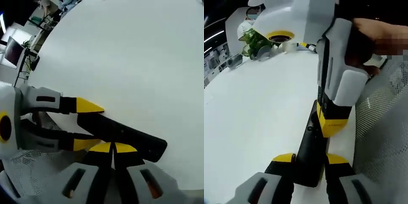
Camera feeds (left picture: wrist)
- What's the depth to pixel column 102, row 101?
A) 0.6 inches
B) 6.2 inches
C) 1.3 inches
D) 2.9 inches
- B
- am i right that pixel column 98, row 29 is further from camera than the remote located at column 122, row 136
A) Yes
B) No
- A
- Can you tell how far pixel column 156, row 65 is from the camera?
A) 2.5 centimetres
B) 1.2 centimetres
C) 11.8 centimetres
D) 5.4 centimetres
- C
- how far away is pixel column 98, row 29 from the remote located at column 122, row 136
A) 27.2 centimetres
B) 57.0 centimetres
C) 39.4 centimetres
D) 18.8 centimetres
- A
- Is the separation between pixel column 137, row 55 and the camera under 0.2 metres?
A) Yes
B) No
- A
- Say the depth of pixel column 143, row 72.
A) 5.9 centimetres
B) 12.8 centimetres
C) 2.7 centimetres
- B
